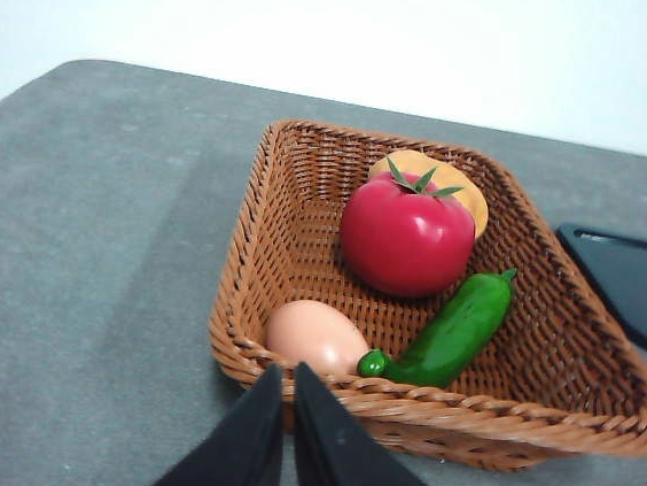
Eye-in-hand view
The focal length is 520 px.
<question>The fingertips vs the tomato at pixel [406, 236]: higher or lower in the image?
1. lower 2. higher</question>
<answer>1</answer>
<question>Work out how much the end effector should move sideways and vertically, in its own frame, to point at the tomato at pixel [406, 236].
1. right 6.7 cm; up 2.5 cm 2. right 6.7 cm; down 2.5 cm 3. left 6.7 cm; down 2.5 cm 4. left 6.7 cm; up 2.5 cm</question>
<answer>2</answer>
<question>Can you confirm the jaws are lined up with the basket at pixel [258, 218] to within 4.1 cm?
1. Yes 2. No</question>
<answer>1</answer>
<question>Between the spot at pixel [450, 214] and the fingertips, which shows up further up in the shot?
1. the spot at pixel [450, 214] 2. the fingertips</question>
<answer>1</answer>
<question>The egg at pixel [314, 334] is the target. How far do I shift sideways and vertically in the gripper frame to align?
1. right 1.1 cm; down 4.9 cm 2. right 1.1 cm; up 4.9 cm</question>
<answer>1</answer>
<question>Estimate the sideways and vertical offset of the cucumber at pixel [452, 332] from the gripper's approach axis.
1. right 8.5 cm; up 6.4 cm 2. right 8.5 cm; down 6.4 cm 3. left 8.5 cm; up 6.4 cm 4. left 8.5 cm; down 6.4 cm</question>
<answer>2</answer>
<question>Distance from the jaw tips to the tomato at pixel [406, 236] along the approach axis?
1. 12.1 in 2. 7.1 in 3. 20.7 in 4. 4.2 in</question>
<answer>2</answer>
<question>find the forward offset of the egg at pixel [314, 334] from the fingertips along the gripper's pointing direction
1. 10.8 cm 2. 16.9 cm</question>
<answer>1</answer>
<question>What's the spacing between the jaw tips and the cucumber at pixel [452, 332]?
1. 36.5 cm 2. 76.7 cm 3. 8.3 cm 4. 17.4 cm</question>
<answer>4</answer>
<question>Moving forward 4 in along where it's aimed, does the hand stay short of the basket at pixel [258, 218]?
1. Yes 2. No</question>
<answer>1</answer>
